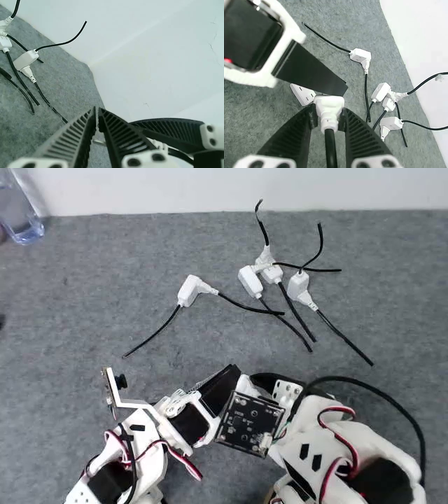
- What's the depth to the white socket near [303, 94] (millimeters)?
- Around 296mm
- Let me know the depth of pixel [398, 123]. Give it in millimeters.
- Around 366mm
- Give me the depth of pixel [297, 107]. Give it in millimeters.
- Around 304mm
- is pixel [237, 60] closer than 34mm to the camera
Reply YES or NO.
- NO
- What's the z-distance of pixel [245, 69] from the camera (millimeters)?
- Around 82mm
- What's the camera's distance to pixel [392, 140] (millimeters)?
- Around 408mm
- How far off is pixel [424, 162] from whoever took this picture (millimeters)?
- Around 452mm
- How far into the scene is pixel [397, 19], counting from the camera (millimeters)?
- Around 498mm
